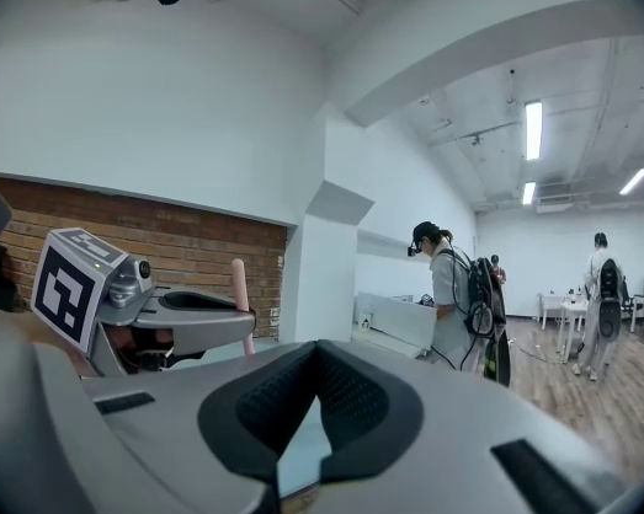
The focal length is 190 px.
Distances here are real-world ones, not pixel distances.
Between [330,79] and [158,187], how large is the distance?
1339mm

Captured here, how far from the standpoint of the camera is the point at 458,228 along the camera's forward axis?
2.892 meters

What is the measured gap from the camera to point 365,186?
101.3 centimetres

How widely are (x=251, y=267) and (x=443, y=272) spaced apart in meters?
1.088

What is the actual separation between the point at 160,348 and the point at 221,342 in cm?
5.0

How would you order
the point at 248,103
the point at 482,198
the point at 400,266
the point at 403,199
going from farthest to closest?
the point at 482,198
the point at 400,266
the point at 403,199
the point at 248,103

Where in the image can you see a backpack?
(484, 289)

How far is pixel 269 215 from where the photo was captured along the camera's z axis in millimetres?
887

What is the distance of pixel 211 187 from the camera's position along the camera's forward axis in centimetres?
71.3

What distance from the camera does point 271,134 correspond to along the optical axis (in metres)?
0.870

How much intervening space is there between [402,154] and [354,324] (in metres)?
1.731

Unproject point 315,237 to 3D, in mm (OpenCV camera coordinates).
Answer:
(-33, -103, 999)

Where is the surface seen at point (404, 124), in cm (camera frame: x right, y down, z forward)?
(99.8, -156.7, 180.6)

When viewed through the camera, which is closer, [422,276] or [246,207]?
[246,207]

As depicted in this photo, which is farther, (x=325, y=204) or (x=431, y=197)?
(x=431, y=197)

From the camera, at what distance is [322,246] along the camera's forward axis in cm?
102.4

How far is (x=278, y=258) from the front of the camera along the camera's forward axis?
1071 mm

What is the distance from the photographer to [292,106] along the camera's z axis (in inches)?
36.86
